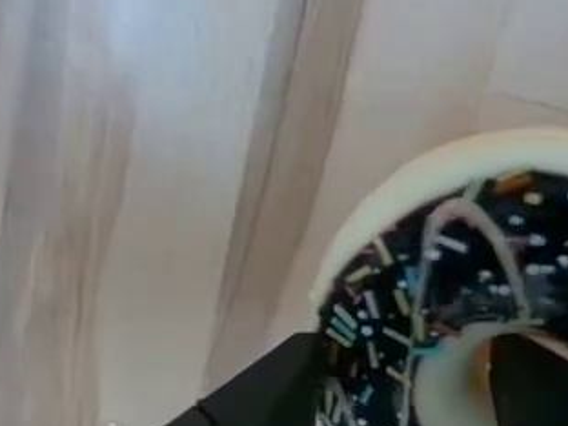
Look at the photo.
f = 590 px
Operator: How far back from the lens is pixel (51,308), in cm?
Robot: 13.1
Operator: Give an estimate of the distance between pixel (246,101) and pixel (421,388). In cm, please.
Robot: 6.3
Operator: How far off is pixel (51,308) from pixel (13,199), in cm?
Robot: 2.4
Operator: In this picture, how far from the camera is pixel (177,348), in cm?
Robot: 13.0
